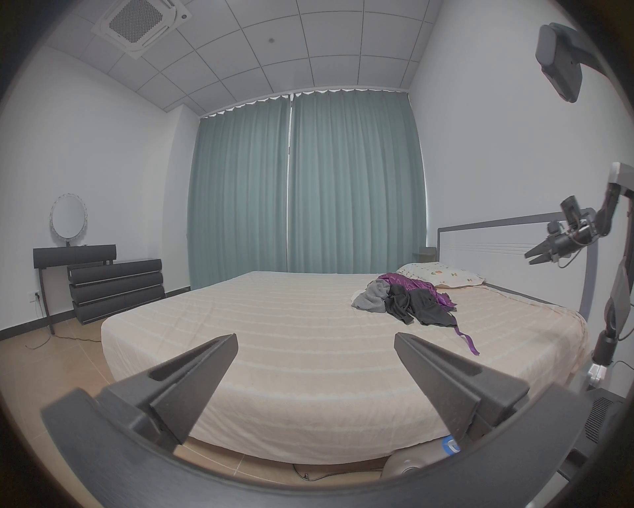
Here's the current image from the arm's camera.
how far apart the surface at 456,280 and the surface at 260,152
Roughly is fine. approximately 2.5 meters
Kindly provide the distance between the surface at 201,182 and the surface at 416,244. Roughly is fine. approximately 3.1 meters
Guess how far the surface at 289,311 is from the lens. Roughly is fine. approximately 0.7 meters
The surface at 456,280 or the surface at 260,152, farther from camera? the surface at 260,152
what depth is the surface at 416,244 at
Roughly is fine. approximately 1.9 meters
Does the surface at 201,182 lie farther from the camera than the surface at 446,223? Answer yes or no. yes
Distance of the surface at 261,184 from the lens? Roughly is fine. approximately 2.1 meters
